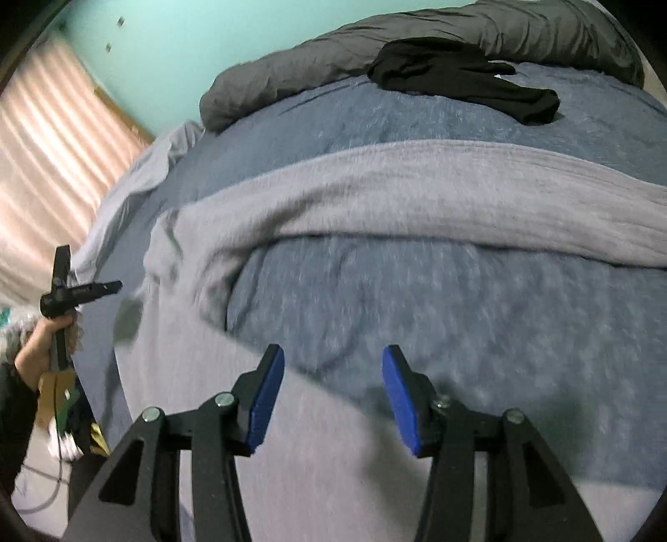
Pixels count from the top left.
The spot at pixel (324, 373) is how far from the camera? 19.6 centimeters
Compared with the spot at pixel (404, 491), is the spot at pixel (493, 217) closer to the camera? no
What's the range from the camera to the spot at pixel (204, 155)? 76.2 centimeters
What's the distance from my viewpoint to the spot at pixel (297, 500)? 13.6 centimeters
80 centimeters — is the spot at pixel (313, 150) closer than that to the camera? yes
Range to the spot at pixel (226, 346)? 24.8 centimeters
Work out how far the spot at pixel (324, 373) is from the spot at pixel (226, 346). 11.7 centimeters
